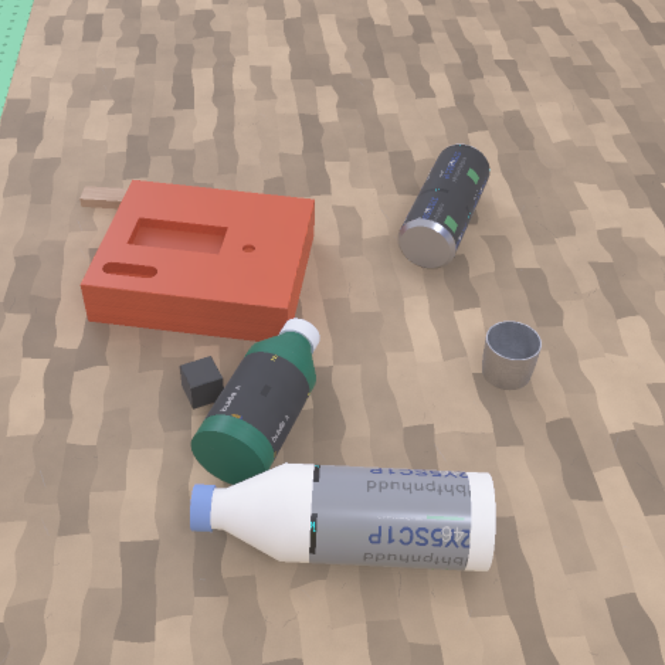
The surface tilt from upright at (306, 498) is 73°.
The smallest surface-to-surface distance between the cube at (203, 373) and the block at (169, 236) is 44 millimeters.
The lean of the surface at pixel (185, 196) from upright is 90°.
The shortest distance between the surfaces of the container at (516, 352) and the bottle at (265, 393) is 129 millimeters.
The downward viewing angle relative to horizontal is 45°.
